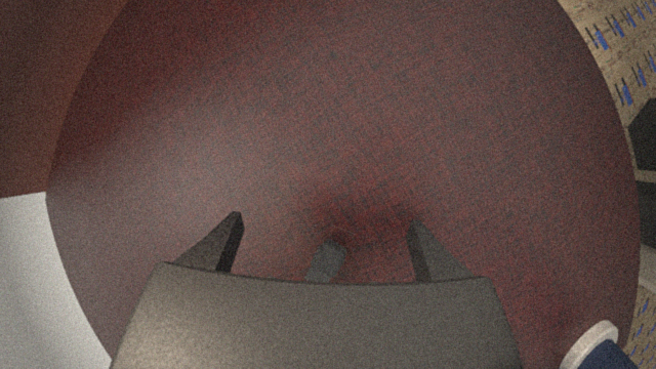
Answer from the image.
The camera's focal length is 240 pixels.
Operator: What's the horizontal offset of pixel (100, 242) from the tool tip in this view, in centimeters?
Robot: 37.5 centimeters left.
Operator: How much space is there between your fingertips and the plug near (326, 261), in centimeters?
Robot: Distance is 4.3 centimeters.
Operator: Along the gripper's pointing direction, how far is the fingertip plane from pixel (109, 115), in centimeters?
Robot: Looks like 14.6 centimeters.
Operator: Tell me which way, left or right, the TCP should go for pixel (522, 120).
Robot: Hmm, right.
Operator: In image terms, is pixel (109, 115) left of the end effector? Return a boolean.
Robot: True
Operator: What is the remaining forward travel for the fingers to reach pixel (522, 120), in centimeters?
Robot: Pixel (522, 120): 4.6 centimeters.
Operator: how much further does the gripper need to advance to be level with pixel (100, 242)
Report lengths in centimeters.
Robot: 6.4 centimeters from the fingertips.
